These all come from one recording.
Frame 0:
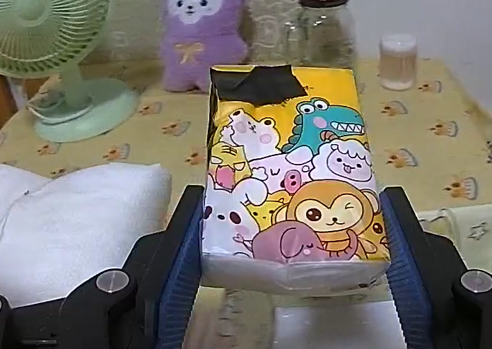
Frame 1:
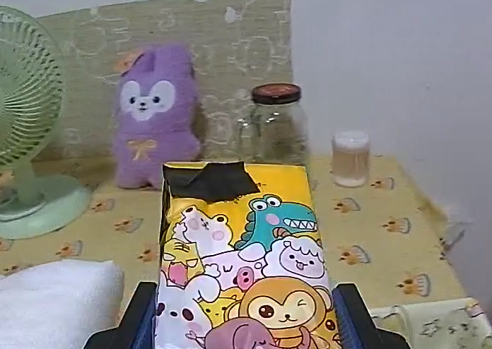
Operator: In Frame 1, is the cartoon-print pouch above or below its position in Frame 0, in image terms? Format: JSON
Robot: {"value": "below"}
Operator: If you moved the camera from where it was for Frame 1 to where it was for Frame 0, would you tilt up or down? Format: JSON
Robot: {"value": "down"}
